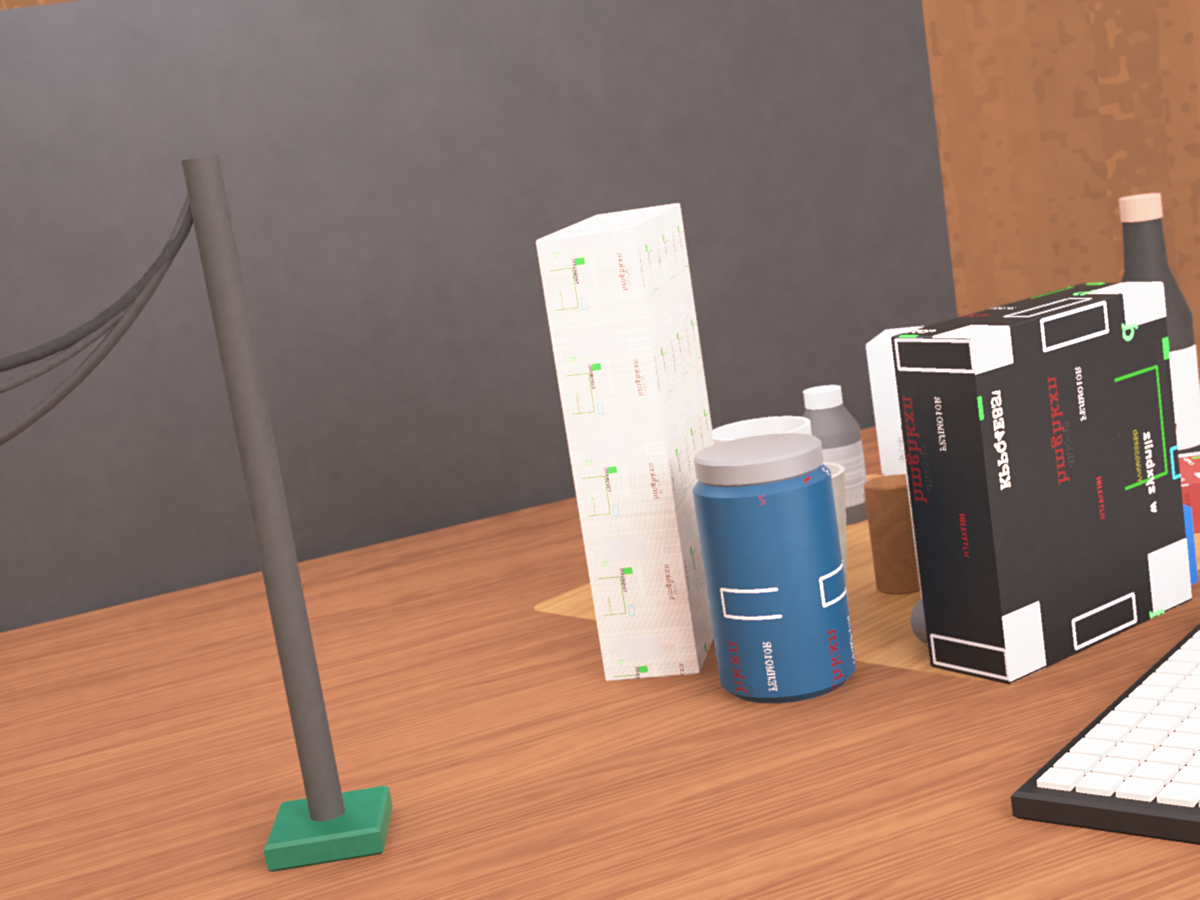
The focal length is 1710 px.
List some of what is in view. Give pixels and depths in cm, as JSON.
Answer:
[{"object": "cylinder", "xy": [891, 534], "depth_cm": 116.7}]

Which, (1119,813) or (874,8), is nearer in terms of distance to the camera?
(1119,813)

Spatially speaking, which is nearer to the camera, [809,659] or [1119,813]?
[1119,813]

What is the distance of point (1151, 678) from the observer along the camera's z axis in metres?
0.904

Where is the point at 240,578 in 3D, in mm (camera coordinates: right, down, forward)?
(-321, 115, 1527)

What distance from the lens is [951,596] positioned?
0.994 meters

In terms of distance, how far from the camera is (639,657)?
1081mm

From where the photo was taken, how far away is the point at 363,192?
155.1cm

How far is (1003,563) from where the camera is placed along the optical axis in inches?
37.91

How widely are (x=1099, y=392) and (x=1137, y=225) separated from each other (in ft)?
1.068

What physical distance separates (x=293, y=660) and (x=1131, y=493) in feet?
1.661

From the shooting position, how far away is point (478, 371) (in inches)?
63.44

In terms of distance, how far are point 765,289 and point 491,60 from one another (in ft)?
1.175

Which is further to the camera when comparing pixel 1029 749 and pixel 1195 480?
pixel 1195 480

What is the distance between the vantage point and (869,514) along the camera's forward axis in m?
1.177

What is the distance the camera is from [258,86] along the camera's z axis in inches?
59.25

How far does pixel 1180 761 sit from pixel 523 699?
427mm

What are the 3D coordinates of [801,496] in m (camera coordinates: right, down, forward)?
(0.115, 0.027, 0.976)
